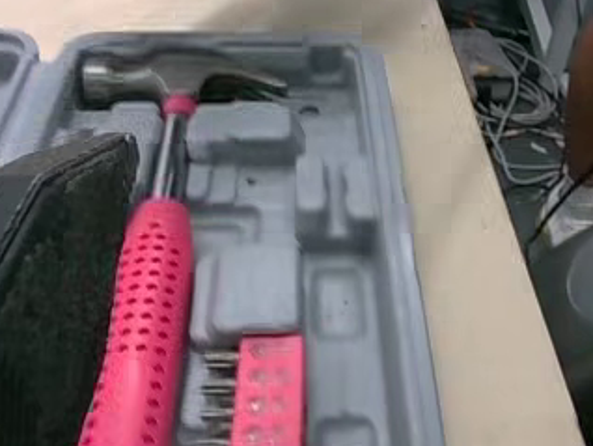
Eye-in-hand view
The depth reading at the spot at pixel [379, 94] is 25.8 cm.
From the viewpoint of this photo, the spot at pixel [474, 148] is 25.5 cm away.
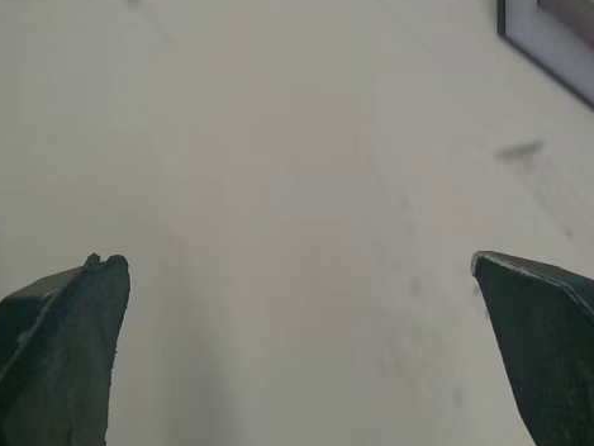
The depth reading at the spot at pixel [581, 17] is 35.4 cm.
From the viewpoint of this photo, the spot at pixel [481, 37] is 29.6 cm away.
